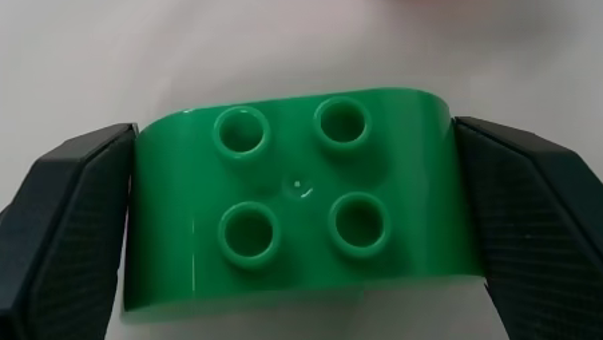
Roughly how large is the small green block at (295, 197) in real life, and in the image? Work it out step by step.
Actual size ≈ 5.4 cm
Edges: (130, 221), (457, 174)
Apparent size = √((457 - 130)² + (221 - 174)²) = 330 px
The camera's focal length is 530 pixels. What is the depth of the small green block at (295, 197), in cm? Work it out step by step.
Depth = focal length × actual size / apparent size = 530 × 5.4 / 330 = 8.7 cm
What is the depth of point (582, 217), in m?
0.063
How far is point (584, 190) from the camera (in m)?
0.067
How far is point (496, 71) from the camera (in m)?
0.116
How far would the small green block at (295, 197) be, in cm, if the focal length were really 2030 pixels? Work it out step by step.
Depth = focal length × actual size / apparent size = 2030 × 5.4 / 330 = 33.2 cm
